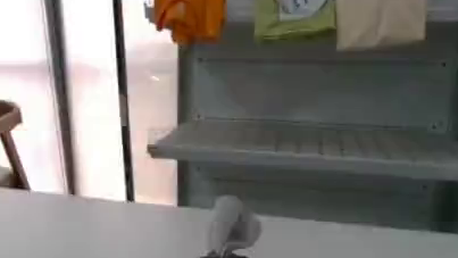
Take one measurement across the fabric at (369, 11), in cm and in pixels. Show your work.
True span ≈ 18.8 cm
Opposite edges: (337, 12), (425, 10)
Span in the image = √((425 - 337)² + (12 - 10)²) = 88 px
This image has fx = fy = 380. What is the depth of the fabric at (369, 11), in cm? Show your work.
Distance = focal length × true span / span in the image = 380 × 18.8 / 88 = 81.2 cm
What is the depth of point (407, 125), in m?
1.24
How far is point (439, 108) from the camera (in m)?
1.20
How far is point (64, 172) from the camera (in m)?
1.91
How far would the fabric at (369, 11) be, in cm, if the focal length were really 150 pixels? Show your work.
Distance = focal length × true span / span in the image = 150 × 18.8 / 88 = 32.0 cm
